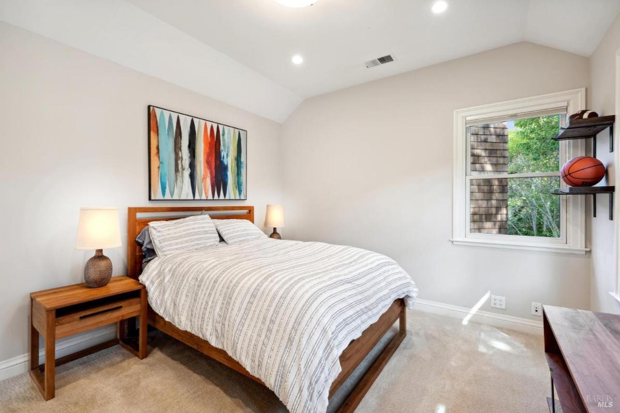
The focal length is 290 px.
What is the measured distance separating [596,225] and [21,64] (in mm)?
4516

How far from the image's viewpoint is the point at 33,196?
2160mm

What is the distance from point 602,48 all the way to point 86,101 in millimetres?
4050

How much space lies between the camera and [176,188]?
10.1 feet

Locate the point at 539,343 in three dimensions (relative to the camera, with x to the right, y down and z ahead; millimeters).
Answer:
(1986, 1187, 2537)

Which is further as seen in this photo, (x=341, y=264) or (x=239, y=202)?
(x=239, y=202)

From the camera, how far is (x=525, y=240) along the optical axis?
2.84m

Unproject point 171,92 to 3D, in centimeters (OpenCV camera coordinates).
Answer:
(-144, -119, 305)

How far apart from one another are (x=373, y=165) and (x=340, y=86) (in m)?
1.13

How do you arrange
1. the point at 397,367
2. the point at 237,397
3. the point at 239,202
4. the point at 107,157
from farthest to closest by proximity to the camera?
1. the point at 239,202
2. the point at 107,157
3. the point at 397,367
4. the point at 237,397

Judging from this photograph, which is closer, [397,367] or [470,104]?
[397,367]

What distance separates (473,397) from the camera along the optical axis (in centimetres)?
184

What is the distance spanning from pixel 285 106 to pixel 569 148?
3.24 meters

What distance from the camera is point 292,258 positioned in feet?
7.79

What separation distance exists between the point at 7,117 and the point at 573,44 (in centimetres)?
434

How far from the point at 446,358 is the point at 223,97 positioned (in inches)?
138

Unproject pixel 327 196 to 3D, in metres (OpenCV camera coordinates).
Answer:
(0.24, -0.14, 4.03)

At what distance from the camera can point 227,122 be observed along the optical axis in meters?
3.66

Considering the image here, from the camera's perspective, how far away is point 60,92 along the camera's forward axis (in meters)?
2.29

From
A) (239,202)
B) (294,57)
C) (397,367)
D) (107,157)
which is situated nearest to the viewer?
(397,367)

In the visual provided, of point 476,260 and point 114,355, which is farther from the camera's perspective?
point 476,260

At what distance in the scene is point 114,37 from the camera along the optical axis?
2.44m

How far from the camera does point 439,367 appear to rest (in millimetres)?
2182
